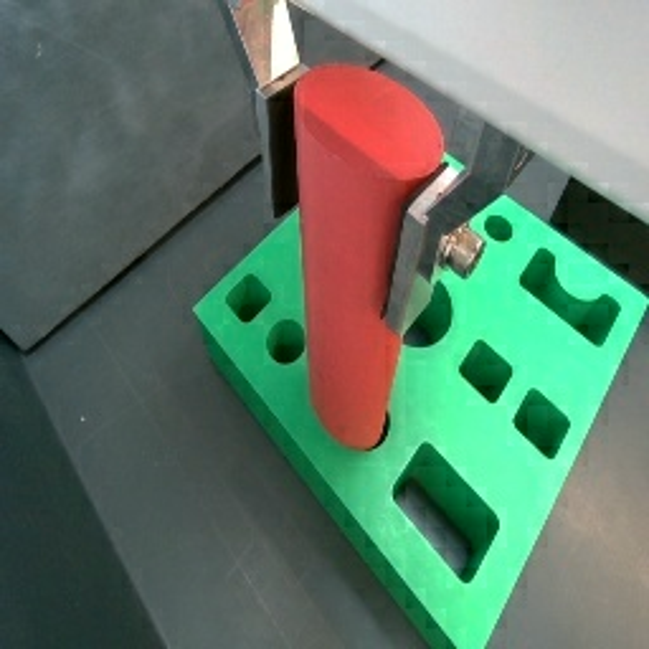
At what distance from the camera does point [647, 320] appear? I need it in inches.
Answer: 12.9in
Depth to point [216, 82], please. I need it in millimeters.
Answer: 385mm
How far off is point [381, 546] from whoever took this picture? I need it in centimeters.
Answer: 21.1cm
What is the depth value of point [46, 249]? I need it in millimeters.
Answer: 322mm
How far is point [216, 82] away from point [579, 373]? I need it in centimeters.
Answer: 35.9cm
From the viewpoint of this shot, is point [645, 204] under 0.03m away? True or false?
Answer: false
